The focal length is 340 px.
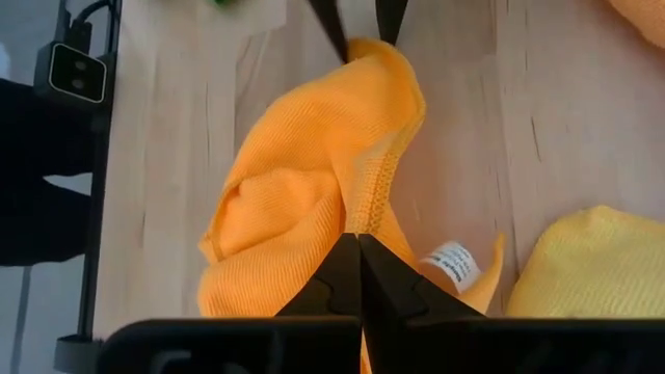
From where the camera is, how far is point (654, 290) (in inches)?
5.80

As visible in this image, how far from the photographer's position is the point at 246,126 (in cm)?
25.8

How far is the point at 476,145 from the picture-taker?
0.191m

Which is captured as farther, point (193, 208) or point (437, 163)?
point (193, 208)

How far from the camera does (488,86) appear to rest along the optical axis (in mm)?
192

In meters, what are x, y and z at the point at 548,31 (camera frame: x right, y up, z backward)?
(0.120, 0.087, -0.184)

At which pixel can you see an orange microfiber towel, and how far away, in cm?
(292, 209), 21.7 cm

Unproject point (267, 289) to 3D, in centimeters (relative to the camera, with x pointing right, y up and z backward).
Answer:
(-3.6, -5.7, -19.1)

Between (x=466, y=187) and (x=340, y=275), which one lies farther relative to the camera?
(x=466, y=187)

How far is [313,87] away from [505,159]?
11.7 centimetres

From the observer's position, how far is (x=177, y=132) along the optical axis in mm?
287

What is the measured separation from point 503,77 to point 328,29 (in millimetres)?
104

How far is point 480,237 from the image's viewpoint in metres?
0.184

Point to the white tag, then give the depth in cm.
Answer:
[452, 264], 15.5 cm

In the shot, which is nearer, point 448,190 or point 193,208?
point 448,190

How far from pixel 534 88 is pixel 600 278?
0.102 m

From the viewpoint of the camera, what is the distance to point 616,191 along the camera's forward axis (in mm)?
162

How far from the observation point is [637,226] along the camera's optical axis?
156mm

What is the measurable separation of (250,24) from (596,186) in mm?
260
